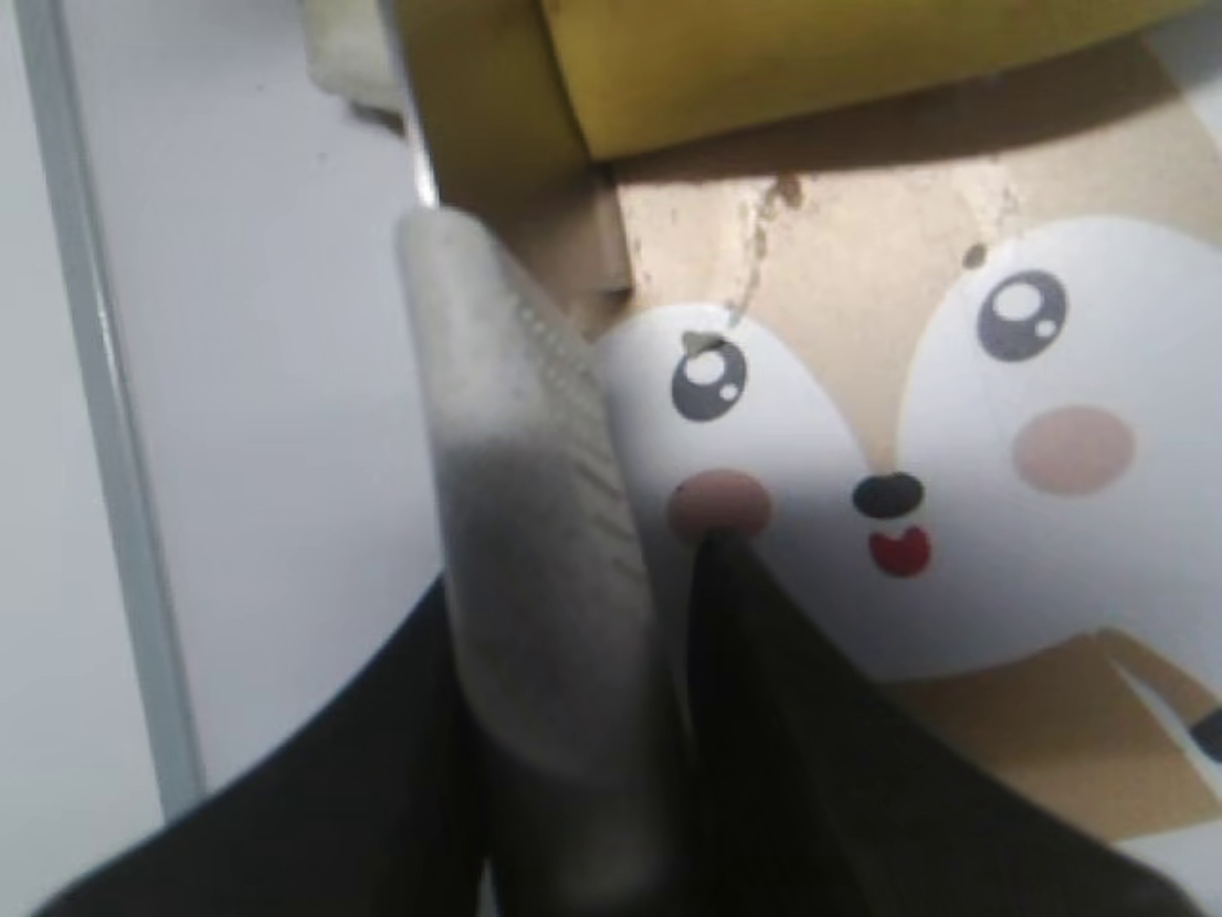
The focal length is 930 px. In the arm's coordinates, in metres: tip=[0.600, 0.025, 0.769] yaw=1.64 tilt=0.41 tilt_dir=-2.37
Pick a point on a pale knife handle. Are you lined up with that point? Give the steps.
Pale knife handle: at (545, 572)
Where the gripper would land: (605, 619)
Gap right in the picture ≈ 0.004 m
Gap up in the picture ≈ 0.017 m
Picture right, in the arm's axes = (cos(yaw), sin(yaw)) = (cos(1.64), sin(1.64)) = (-0.069, 0.998)
Picture up, in the arm's axes = (-sin(yaw), cos(yaw)) = (-0.998, -0.069)
Move = gap right · picture right + gap up · picture up = 0.004 · (-0.069, 0.998) + 0.017 · (-0.998, -0.069) = (-0.017, 0.003) m
Goal = tip + move = (0.600, 0.025) + (-0.017, 0.003) = (0.583, 0.028) m
Length of the move = √((-0.017)² + 0.003²) = 0.017 m
Lined up (within 0.02 m)? 0.017 < 0.02, so yes
